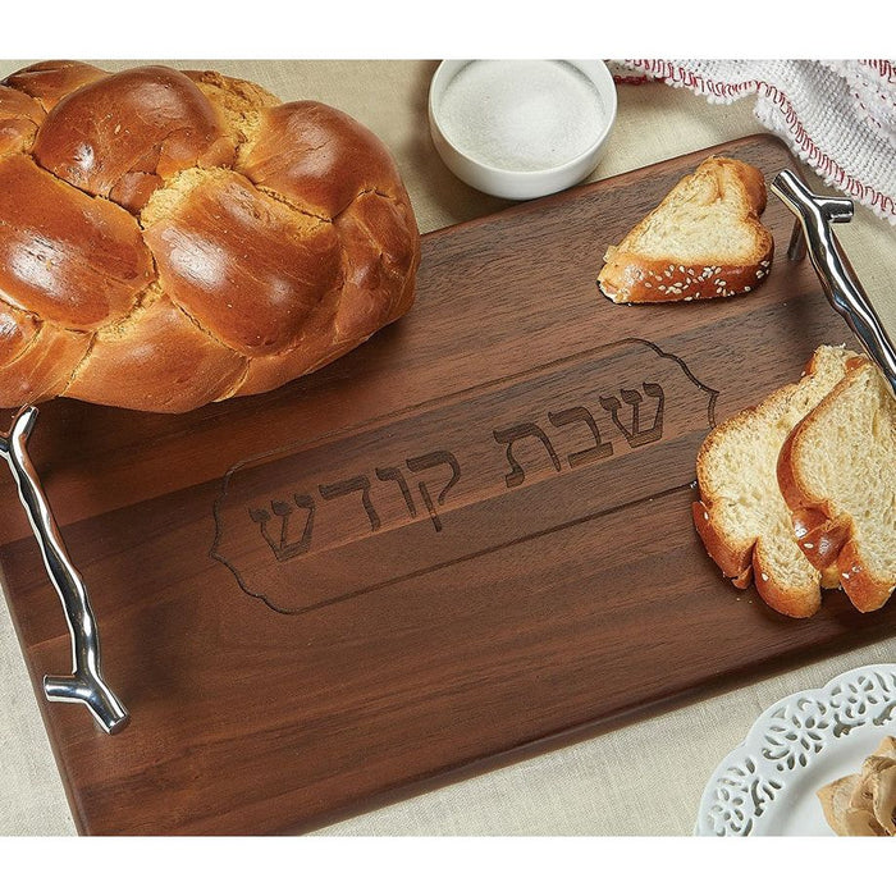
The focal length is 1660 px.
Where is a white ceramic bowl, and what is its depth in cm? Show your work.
Pixel: (521, 123)
Edges: (430, 126), (615, 120)
Apparent span = √((615 − 430)² + (126 − 120)²) = 185 px
True span ≈ 8.1 cm
Distance from the camera = focal length × true span / apparent span = 1660 × 8.1 / 185 = 72.7 cm
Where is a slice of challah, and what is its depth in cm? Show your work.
Pixel: (757, 494)
Edges: (759, 594), (821, 346)
Apparent span = √((821 − 759)² + (594 − 346)²) = 256 px
True span ≈ 10.2 cm
Distance from the camera = focal length × true span / apparent span = 1660 × 10.2 / 256 = 66.1 cm
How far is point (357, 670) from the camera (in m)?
0.65
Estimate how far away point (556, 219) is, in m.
0.71
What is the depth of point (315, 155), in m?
0.64
